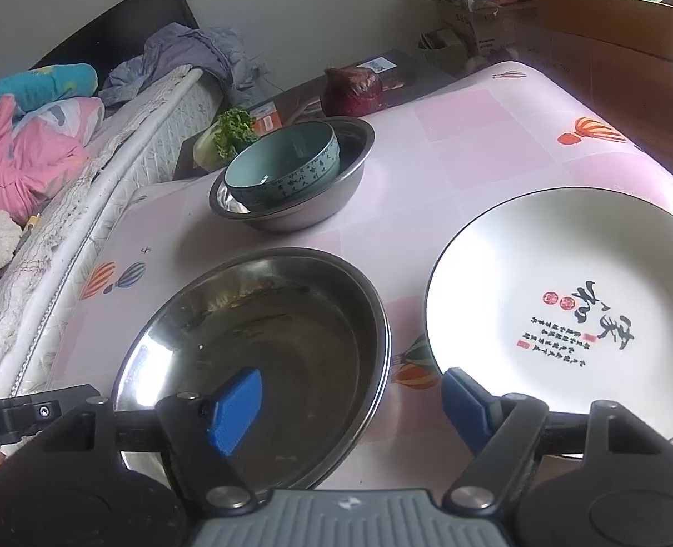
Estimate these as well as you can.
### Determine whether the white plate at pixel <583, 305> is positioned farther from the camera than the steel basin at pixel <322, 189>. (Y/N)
N

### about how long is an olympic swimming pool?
50 metres

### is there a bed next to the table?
yes, on the left

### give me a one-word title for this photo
tabletop

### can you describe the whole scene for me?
a gripper with blue pads reaches over a table covered with a pink and white checked cloth that has hot air balloons printed on it. on the table are metal basins, a patterned bowl and a big white dish with dark and red writing, with some vegetables further back. a bed with rumpled fabric is on the left and there are cardboard boxes at the back right.

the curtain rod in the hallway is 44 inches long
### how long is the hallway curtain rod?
44 inches

